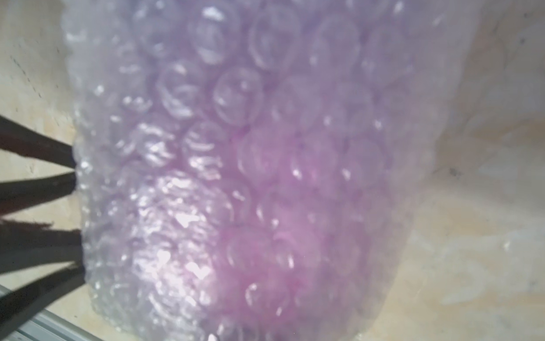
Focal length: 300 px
<question>Estimate how far from the lens point 28,57 is.</question>
<answer>19.8 cm, roughly.</answer>
<question>I'd like to know which is nearer the camera: point 496,278 or point 517,13.</question>
<answer>Point 517,13 is closer.</answer>
<question>the depth at point 10,233?</question>
<answer>About 8.8 cm.</answer>
<question>Find the depth of point 28,111.</question>
<answer>The depth is 21.2 cm.</answer>
<question>What is the direct line distance between point 429,176 and point 449,197?</question>
<answer>About 1.3 cm.</answer>
<question>If I drew a straight line from point 517,13 to point 28,111, how long would it be?</question>
<answer>It's about 29.1 cm.</answer>
